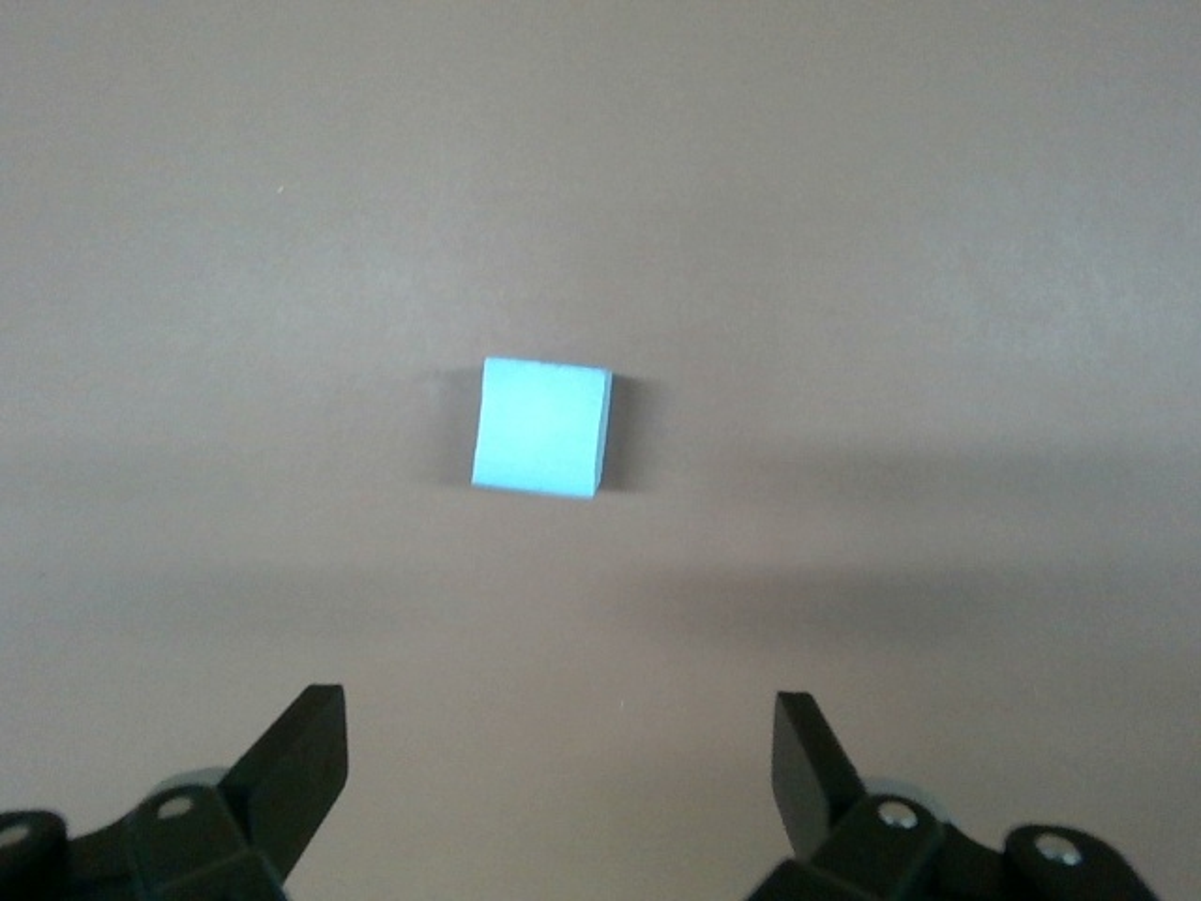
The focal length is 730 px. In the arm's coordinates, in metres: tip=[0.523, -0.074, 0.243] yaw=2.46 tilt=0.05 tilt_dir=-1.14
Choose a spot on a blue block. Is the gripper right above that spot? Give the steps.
Blue block: at (541, 428)
Going straight down, the gripper lands at: (609, 542)
Offset right in the image: about -0.028 m
Offset up in the image: about 0.065 m
Image right, in the arm's axes = (cos(yaw), sin(yaw)) = (cos(2.46), sin(2.46)) = (-0.777, 0.630)
Image up, in the arm's axes = (-sin(yaw), cos(yaw)) = (-0.630, -0.777)
Move = offset right * image right + offset up * image up = -0.028 * (-0.777, 0.630) + 0.065 * (-0.630, -0.777) = (-0.019, -0.068) m
Target = tip + move = (0.523, -0.074) + (-0.019, -0.068) = (0.504, -0.142) m
Distance to move = sqrt((-0.019)^2 + (-0.068)^2) = 0.071 m
Lined up (within 0.02 m)? 0.071 >= 0.02, so no
